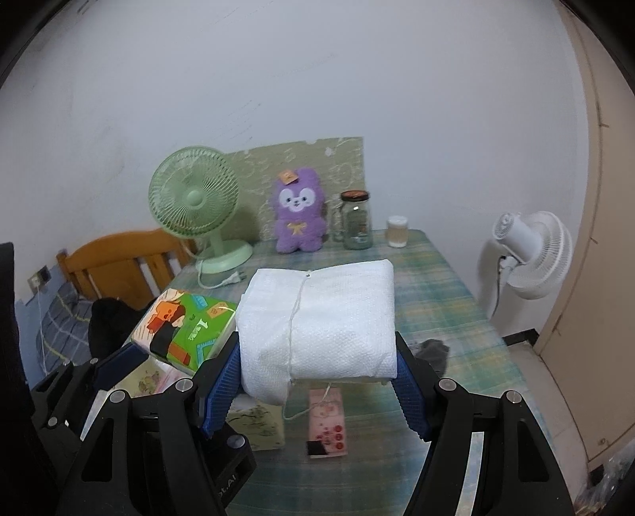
The camera is separated from the tissue pack seen at [183, 329] by 134 millimeters.
From the camera's viewpoint, the closer of the plaid tablecloth seen at [444, 301] and point [239, 412] is point [239, 412].
The distance from the tissue pack seen at [183, 329] to the plaid tablecloth seen at [444, 301] is 421 millimeters.
In this photo, of point [222, 313] and the pink flat packet seen at [327, 422], the more distant one is the pink flat packet seen at [327, 422].
Looking through the camera, the folded white towel seen at [317, 322] is about 104 millimeters away.
The estimated depth of point [444, 85] from the camera is 468 millimeters.
